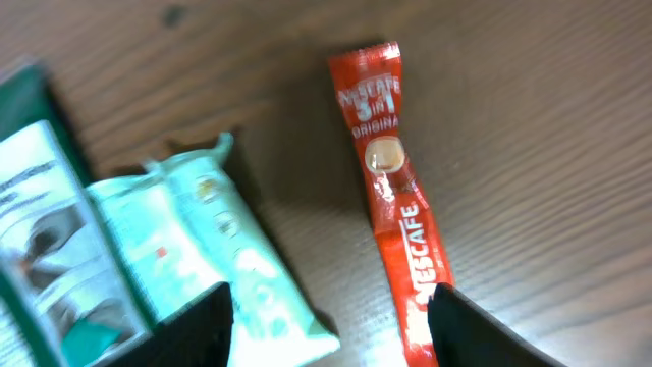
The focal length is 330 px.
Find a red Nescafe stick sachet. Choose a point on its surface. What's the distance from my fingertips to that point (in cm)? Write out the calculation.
Where the fingertips would meet: at (325, 301), depth ~ 9.5 cm
Red Nescafe stick sachet: at (392, 194), depth ~ 15.3 cm
Ahead = object depth - fingertip depth = 15.3 - 9.5 = 5.8 cm
Right of the fingertips ~ 3.1 cm
Down from the fingertips ~ -2.9 cm
Straight-line distance = sqrt(ahead**2 + right**2 + down**2) = sqrt(5.8**2 + 3.1**2 + (-2.9)**2) = 7.2 cm
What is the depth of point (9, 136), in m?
0.188
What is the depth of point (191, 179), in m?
0.154
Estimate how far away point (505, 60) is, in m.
0.160
